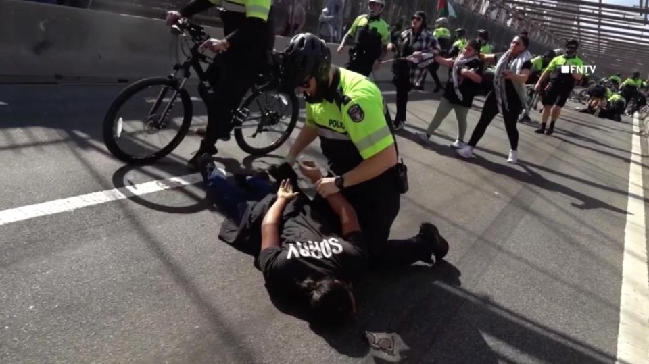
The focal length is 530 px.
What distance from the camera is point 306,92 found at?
3.05 meters

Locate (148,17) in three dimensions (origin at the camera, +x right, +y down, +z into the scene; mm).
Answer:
(-3063, -2857, 9273)

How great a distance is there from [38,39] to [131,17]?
58.6 inches

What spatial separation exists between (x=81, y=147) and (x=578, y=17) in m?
36.4

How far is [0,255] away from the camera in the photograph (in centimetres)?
297

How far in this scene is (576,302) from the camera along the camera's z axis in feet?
12.3

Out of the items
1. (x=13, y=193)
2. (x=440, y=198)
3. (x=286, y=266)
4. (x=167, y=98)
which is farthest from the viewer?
(x=440, y=198)

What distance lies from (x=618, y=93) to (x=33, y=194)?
80.9ft

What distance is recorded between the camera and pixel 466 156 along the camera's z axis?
754cm

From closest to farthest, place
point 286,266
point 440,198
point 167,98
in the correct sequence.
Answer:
1. point 286,266
2. point 167,98
3. point 440,198

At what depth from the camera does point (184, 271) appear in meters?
3.19

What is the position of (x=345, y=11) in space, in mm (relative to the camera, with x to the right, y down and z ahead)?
(587, -4847, 15172)

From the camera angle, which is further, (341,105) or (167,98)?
(167,98)

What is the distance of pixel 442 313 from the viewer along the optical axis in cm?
328

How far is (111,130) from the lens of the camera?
433cm

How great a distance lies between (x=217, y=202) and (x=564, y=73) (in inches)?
368

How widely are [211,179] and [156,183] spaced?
1.93ft

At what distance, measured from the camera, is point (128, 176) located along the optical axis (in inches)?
172

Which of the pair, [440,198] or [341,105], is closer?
[341,105]

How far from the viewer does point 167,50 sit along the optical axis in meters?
8.52

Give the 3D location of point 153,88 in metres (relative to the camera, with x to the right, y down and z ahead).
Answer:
(-1.42, -0.77, 4.41)

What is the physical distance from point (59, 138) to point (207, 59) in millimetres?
1617

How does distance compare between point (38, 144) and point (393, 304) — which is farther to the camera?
point (38, 144)
